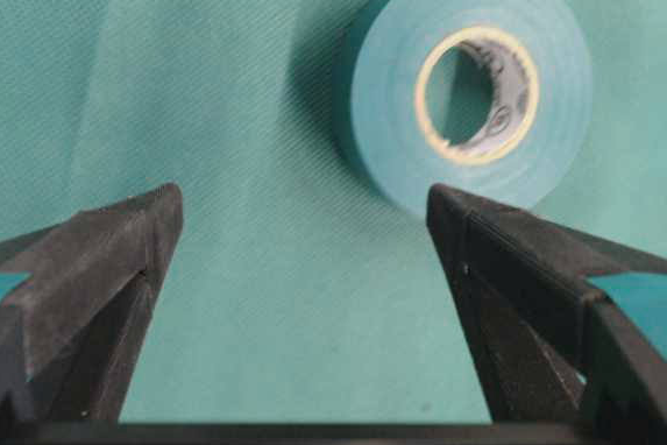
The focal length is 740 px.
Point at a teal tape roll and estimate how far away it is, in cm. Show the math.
Position in the image: (487, 8)
Edges: (335, 99), (590, 74)
Apparent span = √((590 − 335)² + (99 − 74)²) = 256 px
Physical span ≈ 7.6 cm
Depth = focal length × physical span ÷ apparent span = 740 × 7.6 ÷ 256 = 22.0 cm
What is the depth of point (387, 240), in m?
0.23
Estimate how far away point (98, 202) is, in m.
0.20
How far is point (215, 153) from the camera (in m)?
0.21
